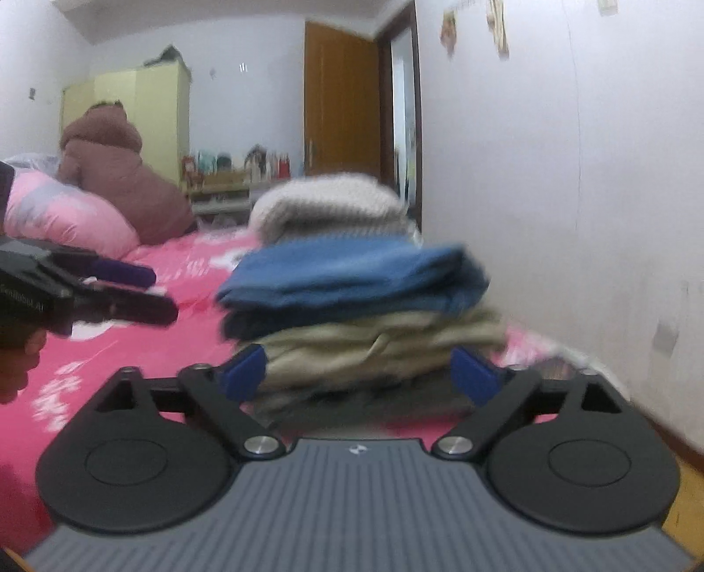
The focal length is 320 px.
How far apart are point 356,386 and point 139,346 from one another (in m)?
0.36

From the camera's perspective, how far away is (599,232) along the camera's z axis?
2.879 ft

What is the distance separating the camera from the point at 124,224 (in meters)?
1.00

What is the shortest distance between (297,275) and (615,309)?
3.458 ft

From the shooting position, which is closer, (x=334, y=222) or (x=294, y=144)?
(x=334, y=222)

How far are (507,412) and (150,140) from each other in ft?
8.52

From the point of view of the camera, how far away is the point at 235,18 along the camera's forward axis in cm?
209.7

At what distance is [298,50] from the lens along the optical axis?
2.33 metres

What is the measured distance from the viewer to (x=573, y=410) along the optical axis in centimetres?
6.2

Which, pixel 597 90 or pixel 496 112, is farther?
pixel 496 112

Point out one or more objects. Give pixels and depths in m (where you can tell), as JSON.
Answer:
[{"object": "yellow wardrobe", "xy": [145, 115], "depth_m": 1.836}, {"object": "brown door", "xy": [341, 101], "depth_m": 2.332}, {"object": "pink pillow", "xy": [66, 216]}, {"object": "brown coat", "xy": [119, 176], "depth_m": 0.994}]

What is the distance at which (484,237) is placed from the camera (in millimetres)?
1524

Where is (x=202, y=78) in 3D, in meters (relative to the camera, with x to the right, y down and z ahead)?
(-1.296, -1.607, 2.189)

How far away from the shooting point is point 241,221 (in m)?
2.30

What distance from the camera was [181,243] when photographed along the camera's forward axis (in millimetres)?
1117

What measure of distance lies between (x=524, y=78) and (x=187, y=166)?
2.29 m

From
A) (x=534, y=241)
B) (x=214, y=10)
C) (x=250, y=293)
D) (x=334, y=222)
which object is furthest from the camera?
(x=214, y=10)

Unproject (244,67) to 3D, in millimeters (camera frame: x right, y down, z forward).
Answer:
(-947, -1696, 2260)
